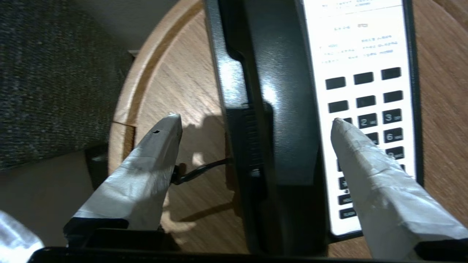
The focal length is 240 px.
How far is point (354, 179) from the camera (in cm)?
11.1
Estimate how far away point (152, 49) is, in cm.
20.8
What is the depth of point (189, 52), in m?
0.219
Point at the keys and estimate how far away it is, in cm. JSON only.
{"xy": [393, 117], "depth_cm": 17.7}
